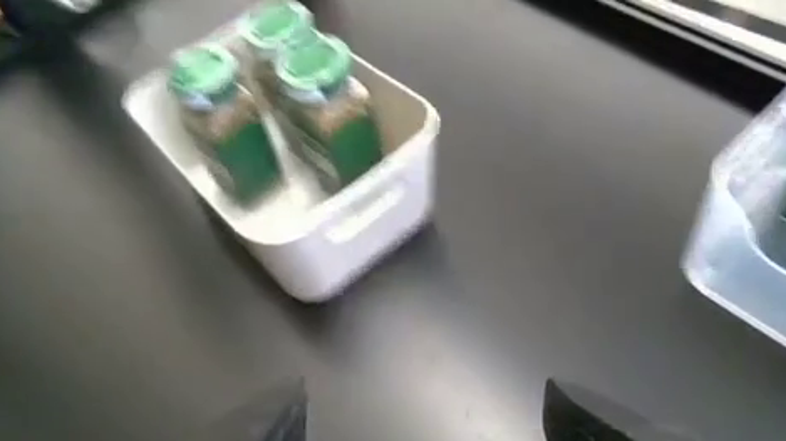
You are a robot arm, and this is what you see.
Q: If the two vertical halves of the frame changed places, would the green-lidded jar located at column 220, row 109 be found to the right of the centre line?
A: yes
Q: Sorting the image centre and the green-lidded jar by x descending, which comes first, the centre or the object?
A: the centre
